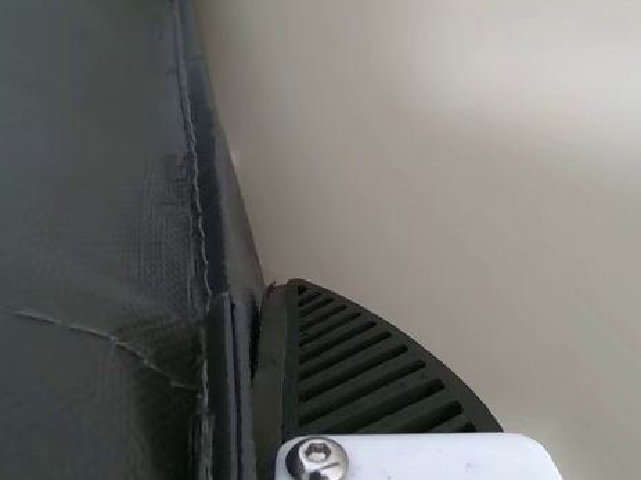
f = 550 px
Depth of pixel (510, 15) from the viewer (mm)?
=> 168mm
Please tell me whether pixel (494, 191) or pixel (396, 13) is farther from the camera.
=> pixel (396, 13)
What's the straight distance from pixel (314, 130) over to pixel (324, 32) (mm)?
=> 45mm
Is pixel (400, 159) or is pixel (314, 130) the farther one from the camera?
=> pixel (314, 130)
